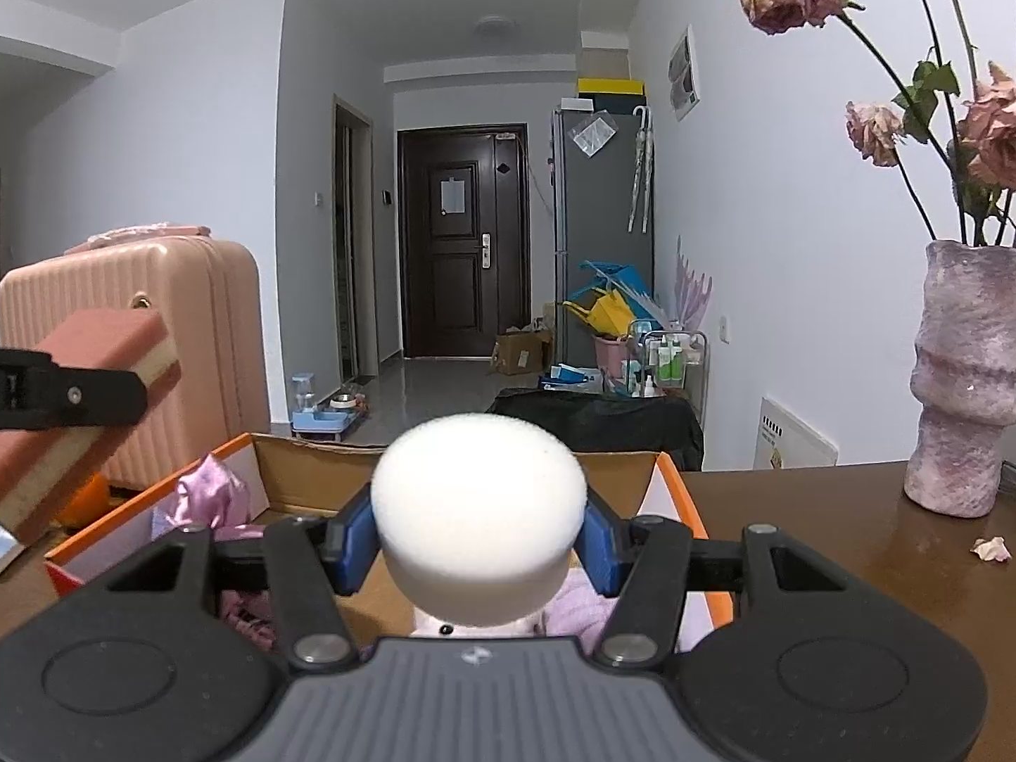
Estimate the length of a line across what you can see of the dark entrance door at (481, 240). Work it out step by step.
Physical size ~ 114.4 cm
Endpoints: (403, 242), (528, 239)
Apparent size = sqrt((528 - 403)**2 + (242 - 239)**2) = 125 px
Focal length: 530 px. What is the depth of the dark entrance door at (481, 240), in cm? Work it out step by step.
Depth = focal length * physical size / apparent size = 530 * 114.4 / 125 = 485.1 cm
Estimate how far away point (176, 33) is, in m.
2.307
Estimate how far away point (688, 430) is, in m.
1.048
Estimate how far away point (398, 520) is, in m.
0.112
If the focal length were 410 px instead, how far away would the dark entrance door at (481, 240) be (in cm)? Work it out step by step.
Depth = focal length * physical size / apparent size = 410 * 114.4 / 125 = 375.2 cm
